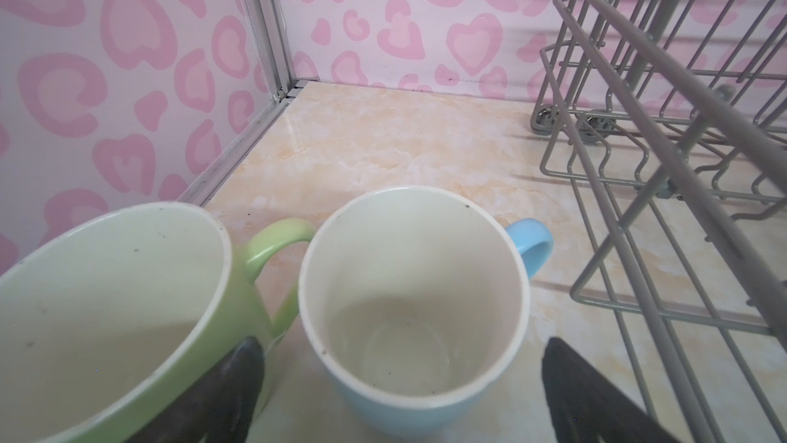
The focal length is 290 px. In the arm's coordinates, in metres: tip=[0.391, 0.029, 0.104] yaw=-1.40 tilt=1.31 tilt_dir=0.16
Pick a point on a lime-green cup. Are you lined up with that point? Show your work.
Lime-green cup: pixel (129, 304)
Where the gripper would land if it went straight down: (393, 429)
Offset right in the picture ≈ -0.130 m
Offset up in the picture ≈ 0.036 m
Picture right, in the arm's axes = (cos(yaw), sin(yaw)) = (cos(-1.40), sin(-1.40)) = (0.170, -0.985)
Picture up, in the arm's axes = (-sin(yaw), cos(yaw)) = (0.985, 0.170)
Move = offset right · picture right + offset up · picture up = -0.130 · (0.170, -0.985) + 0.036 · (0.985, 0.170) = (0.013, 0.134) m
New position = tip + move = (0.391, 0.029) + (0.013, 0.134) = (0.404, 0.163) m
Length of the move = √(0.013² + 0.134²) = 0.135 m
Lined up (within 0.02 m)? 0.135 ≥ 0.02, so no
